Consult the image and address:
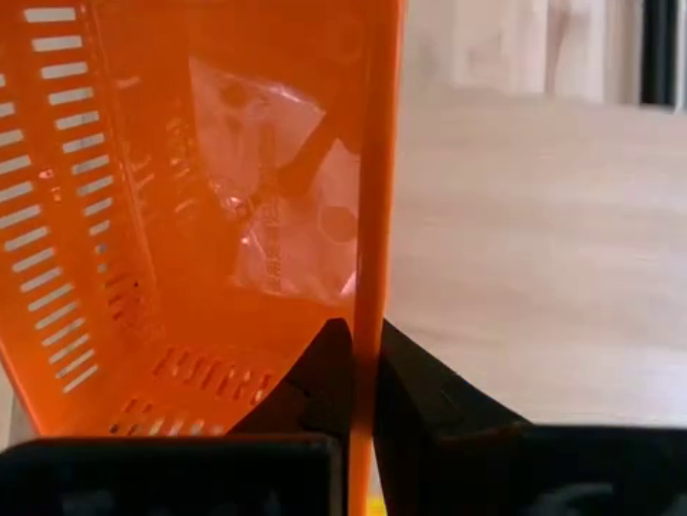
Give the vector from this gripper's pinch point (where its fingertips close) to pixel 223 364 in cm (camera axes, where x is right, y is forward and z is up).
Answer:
(-5.7, 9.3, -2.8)

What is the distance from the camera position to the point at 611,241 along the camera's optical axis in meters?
0.27

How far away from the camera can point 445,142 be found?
0.27 metres

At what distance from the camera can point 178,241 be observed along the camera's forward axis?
0.20 meters

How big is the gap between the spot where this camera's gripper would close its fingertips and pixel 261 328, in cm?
10.8

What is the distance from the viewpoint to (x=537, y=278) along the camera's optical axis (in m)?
0.27

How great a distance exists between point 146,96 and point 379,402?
0.16m

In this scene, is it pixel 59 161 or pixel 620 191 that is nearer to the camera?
pixel 59 161

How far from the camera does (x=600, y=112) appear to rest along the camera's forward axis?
276 mm

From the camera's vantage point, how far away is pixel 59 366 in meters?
0.17

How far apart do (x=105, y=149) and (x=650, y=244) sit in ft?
0.96

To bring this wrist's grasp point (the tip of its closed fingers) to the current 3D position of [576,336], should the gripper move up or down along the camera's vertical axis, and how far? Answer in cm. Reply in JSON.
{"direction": "down", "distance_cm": 2.5}

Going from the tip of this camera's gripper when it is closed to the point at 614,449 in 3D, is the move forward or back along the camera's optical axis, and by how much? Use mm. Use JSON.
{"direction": "back", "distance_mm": 73}

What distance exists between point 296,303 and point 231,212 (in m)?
0.05

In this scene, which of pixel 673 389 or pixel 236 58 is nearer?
pixel 236 58

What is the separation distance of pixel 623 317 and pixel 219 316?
0.740 feet

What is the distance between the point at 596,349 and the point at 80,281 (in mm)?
268

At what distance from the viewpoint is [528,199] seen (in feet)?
0.88

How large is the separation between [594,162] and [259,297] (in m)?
0.21

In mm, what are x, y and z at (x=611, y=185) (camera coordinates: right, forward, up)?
(154, 276, 42)

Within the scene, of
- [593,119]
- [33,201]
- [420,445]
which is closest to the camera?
[420,445]

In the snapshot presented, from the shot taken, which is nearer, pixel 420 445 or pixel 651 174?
pixel 420 445

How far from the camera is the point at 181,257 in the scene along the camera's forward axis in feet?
0.67

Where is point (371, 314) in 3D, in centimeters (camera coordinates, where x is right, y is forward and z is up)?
(0.5, 8.5, -1.0)

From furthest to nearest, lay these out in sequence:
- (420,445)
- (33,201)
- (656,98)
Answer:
(656,98)
(33,201)
(420,445)

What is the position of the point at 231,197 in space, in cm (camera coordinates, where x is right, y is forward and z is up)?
(-4.8, 19.7, 2.6)

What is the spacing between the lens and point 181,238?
20.2 cm
